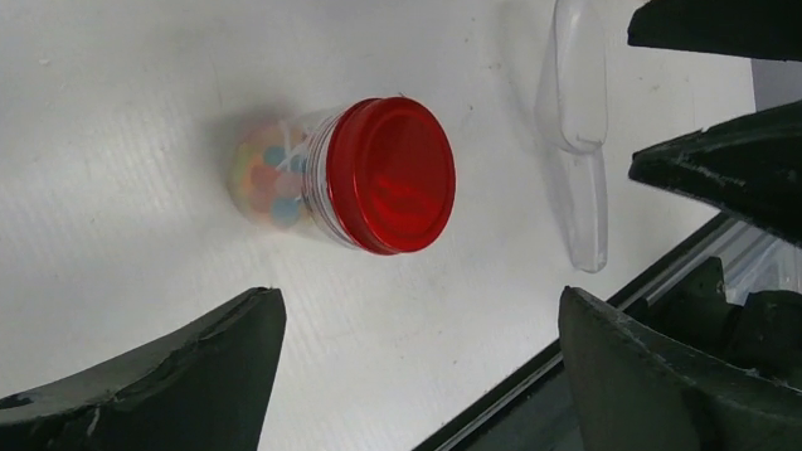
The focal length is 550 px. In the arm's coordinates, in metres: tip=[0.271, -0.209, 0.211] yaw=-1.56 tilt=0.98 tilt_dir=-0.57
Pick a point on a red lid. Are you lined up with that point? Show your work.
Red lid: pixel (392, 183)
Where the gripper would land if lowered vertically: (204, 237)
Error right in the picture ≈ 0.033 m
Error up in the picture ≈ 0.031 m
Picture right, in the arm's axes = (cos(yaw), sin(yaw)) = (cos(-1.56), sin(-1.56)) = (0.011, -1.000)
Picture up, in the arm's axes = (-sin(yaw), cos(yaw)) = (1.000, 0.011)
Move = error right * picture right + error up * picture up = 0.033 * (0.011, -1.000) + 0.031 * (1.000, 0.011) = (0.031, -0.033) m
Goal = tip + move = (0.271, -0.209) + (0.031, -0.033) = (0.302, -0.242) m
Length of the move = sqrt(0.031^2 + (-0.033)^2) = 0.045 m
Lined up (within 0.02 m)? 0.045 >= 0.02, so no
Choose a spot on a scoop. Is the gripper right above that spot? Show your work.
Scoop: pixel (570, 96)
Where the gripper would land if lowered vertically: (204, 237)
Error right in the picture ≈ 0.249 m
Error up in the picture ≈ 0.091 m
Picture right, in the arm's axes = (cos(yaw), sin(yaw)) = (cos(-1.56), sin(-1.56)) = (0.011, -1.000)
Picture up, in the arm's axes = (-sin(yaw), cos(yaw)) = (1.000, 0.011)
Move = error right * picture right + error up * picture up = 0.249 * (0.011, -1.000) + 0.091 * (1.000, 0.011) = (0.094, -0.248) m
Goal = tip + move = (0.271, -0.209) + (0.094, -0.248) = (0.365, -0.457) m
Length of the move = sqrt(0.094^2 + (-0.248)^2) = 0.265 m
Lined up (within 0.02 m)? 0.265 >= 0.02, so no
